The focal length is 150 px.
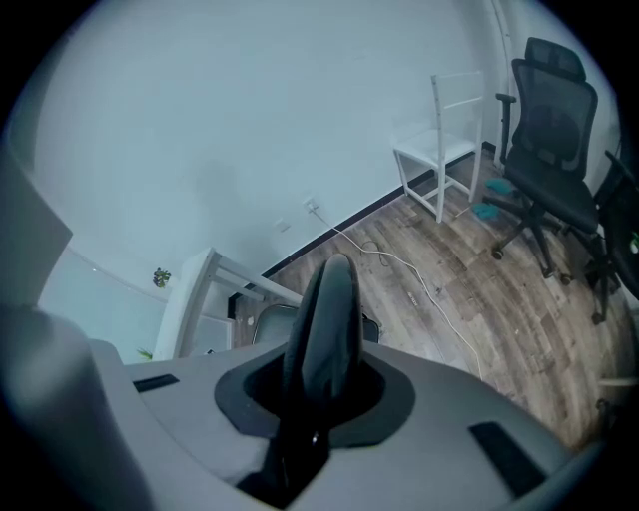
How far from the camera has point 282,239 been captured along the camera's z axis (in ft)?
3.89

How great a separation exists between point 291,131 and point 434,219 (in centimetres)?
107.2

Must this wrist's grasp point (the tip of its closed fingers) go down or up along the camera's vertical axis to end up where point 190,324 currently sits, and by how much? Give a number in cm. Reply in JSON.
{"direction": "down", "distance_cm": 19.5}

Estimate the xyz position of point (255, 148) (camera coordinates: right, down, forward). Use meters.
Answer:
(-0.348, -0.616, 0.663)

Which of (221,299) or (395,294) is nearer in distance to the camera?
(395,294)

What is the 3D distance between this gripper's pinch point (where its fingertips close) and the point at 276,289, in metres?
0.85

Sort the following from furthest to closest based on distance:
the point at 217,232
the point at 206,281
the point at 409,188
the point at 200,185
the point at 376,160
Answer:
the point at 409,188, the point at 217,232, the point at 376,160, the point at 200,185, the point at 206,281

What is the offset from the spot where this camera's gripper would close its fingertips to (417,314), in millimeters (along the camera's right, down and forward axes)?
(548, 239, 612)

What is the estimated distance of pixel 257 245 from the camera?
3.814 feet

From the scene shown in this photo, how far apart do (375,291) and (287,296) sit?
0.58 m

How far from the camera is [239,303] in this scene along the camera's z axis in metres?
1.56

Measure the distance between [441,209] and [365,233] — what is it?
1.838ft

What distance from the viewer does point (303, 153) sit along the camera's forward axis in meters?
0.75

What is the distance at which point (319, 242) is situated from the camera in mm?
1296

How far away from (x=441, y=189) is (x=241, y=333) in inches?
78.06

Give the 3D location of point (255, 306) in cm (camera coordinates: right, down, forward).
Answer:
(-64.3, 45.0, 140.2)

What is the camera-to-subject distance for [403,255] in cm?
90.7

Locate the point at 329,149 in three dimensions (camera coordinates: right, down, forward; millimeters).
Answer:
(62, -668, 767)

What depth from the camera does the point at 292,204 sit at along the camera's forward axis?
985mm

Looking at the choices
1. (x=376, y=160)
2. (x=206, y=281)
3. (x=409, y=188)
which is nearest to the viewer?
(x=206, y=281)

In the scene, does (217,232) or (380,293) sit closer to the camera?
(380,293)

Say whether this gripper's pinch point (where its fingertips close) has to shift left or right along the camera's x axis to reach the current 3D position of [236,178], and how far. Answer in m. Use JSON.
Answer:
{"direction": "left", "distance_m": 0.483}

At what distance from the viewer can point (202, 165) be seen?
24.75 inches

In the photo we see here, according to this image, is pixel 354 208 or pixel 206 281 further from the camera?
pixel 354 208

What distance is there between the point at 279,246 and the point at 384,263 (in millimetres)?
834

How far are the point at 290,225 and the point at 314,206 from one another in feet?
0.76

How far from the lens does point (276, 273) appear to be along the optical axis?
57.28 inches
